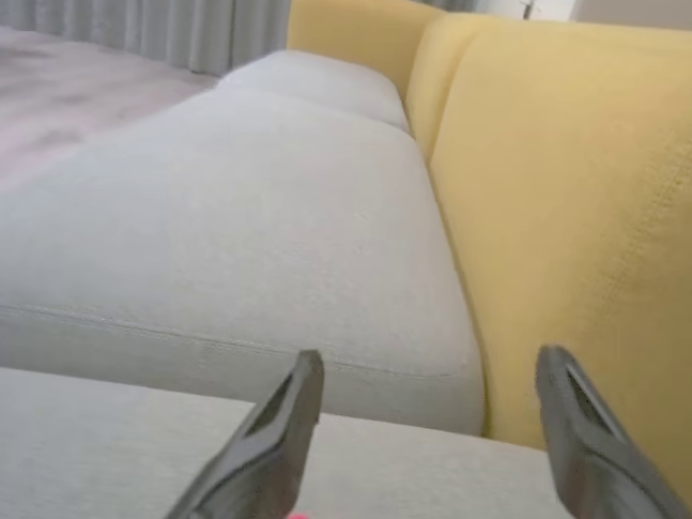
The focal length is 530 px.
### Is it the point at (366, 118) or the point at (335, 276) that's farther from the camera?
Of the point at (366, 118) and the point at (335, 276), the camera is farther from the point at (366, 118).

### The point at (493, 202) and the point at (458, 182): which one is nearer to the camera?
Depth-wise, of the point at (493, 202) and the point at (458, 182), the nearer is the point at (493, 202).

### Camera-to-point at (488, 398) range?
The scene depth at the point at (488, 398) is 0.53 m.

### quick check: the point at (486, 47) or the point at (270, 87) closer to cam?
Of the point at (486, 47) and the point at (270, 87), the shallower in depth is the point at (486, 47).

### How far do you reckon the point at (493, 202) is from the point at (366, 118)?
A straight line from the point at (493, 202) to the point at (366, 118) would be 0.72 m long.

